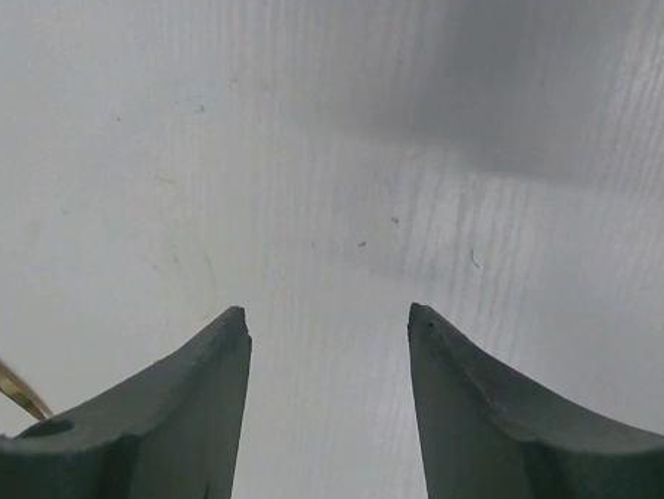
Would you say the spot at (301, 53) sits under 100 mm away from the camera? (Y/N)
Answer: N
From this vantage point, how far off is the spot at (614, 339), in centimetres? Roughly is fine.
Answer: About 19 cm
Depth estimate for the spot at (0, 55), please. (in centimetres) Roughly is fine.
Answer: About 23 cm
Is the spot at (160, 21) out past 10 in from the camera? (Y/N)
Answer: N
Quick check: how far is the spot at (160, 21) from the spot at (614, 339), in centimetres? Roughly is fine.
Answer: About 19 cm
